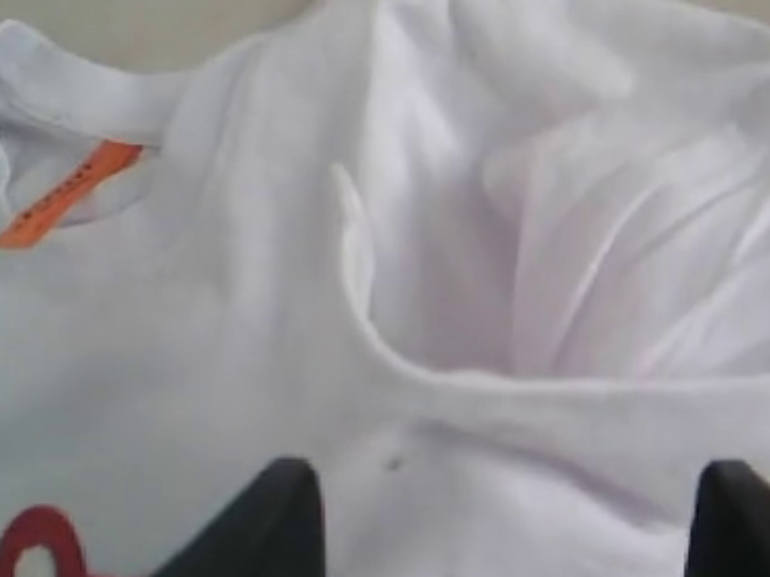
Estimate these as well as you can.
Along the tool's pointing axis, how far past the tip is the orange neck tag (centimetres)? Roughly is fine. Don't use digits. twenty-one centimetres
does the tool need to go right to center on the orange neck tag no
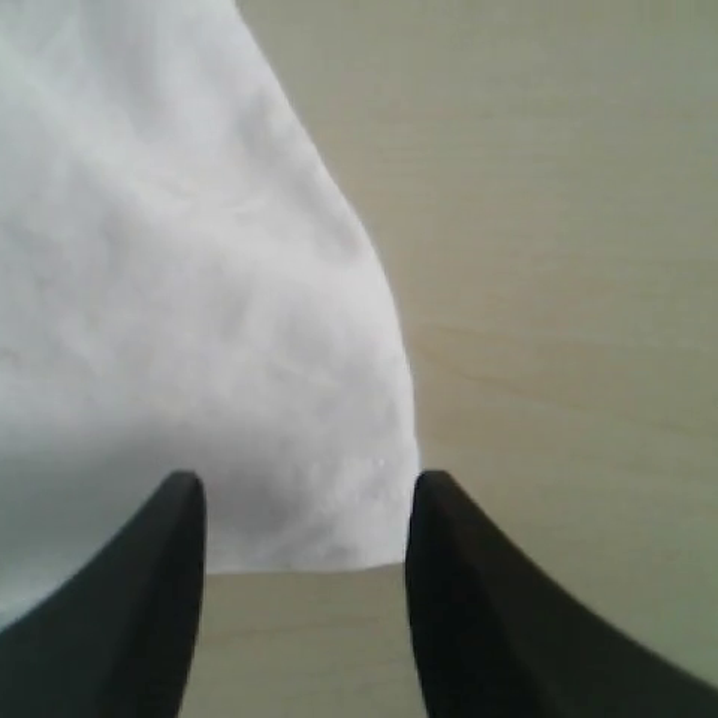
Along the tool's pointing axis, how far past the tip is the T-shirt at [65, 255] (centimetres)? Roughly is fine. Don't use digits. five centimetres
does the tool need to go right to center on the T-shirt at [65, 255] no
